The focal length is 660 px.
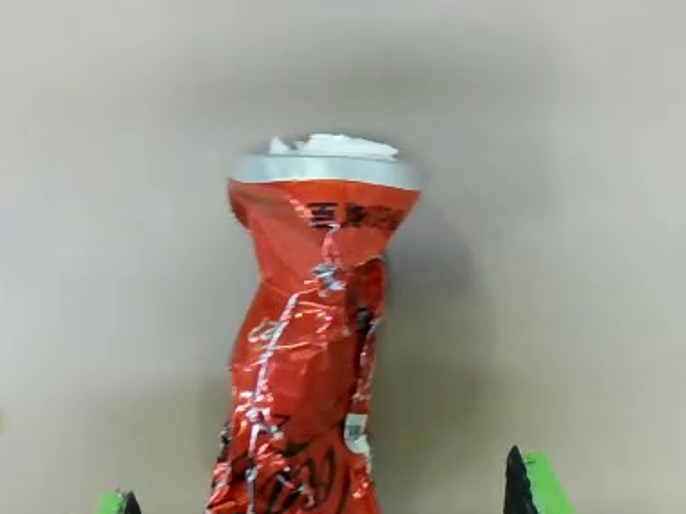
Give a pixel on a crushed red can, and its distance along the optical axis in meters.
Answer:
[299, 397], 0.159 meters

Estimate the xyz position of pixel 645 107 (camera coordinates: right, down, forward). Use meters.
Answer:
(0.093, -0.047, 0.186)

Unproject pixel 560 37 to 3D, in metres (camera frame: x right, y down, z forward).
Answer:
(0.067, -0.068, 0.186)

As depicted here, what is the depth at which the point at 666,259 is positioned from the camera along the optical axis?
18.9 cm

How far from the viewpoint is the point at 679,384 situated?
0.192m

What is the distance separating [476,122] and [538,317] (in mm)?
61

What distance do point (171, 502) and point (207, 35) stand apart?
0.509ft

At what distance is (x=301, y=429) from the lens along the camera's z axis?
162 millimetres

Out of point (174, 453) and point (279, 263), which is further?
point (174, 453)

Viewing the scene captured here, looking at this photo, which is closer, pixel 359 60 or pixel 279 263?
pixel 279 263

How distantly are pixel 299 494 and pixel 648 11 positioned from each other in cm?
17.7

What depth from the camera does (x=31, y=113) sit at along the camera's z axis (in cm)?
20.0

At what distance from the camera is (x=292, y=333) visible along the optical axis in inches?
6.19

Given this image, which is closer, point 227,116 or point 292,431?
point 292,431

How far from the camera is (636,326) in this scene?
19.2 cm

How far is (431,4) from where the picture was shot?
18.9cm

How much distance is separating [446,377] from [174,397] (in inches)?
3.43

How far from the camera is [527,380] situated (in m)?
0.196
